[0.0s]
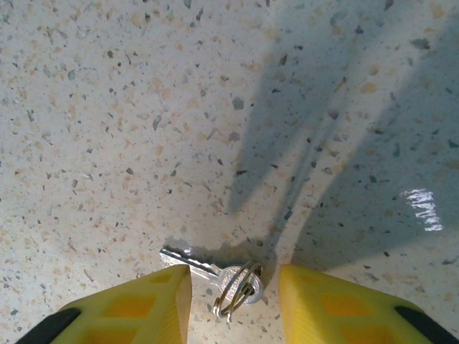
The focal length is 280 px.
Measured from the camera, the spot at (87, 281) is 5 inches away.
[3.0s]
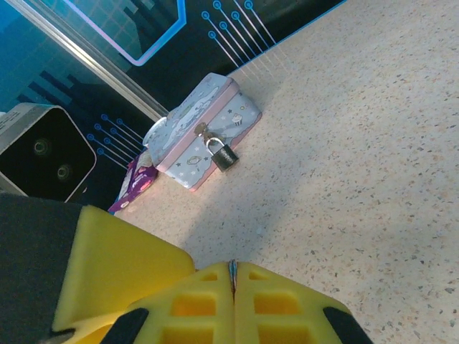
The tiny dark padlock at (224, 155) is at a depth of 16 inches.
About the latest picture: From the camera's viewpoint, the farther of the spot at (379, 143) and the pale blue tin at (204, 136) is the pale blue tin at (204, 136).
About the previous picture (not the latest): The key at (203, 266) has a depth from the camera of 4 inches.
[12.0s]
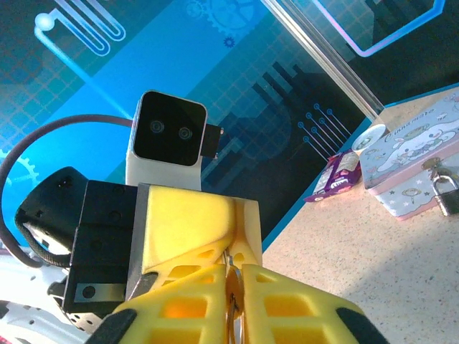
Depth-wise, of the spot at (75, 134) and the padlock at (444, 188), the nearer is the padlock at (444, 188).
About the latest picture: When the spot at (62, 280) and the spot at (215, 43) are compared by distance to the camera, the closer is the spot at (62, 280).
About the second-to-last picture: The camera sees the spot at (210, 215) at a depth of 15 inches.
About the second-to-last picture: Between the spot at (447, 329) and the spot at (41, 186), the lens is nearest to the spot at (41, 186).
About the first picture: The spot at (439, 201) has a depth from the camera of 3 inches.
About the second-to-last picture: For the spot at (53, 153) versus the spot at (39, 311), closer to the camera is the spot at (39, 311).
